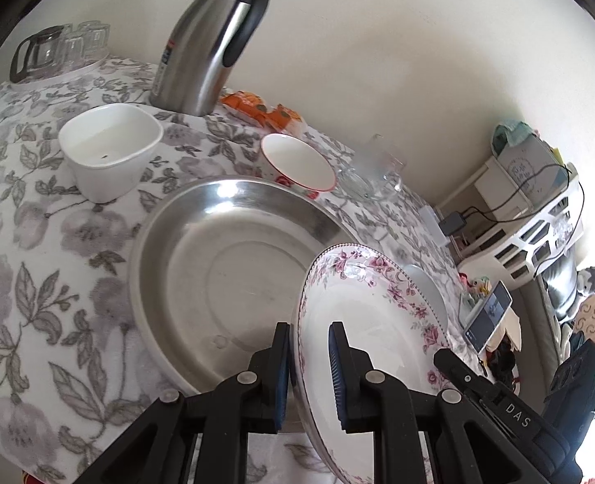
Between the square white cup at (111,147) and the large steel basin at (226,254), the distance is 0.21 m.
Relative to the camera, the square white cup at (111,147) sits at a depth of 0.24 m.
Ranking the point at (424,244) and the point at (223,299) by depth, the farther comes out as the point at (424,244).
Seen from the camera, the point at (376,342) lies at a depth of 0.17 m.
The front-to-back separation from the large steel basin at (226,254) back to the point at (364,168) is 0.20 m.
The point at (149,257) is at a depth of 0.16 m.
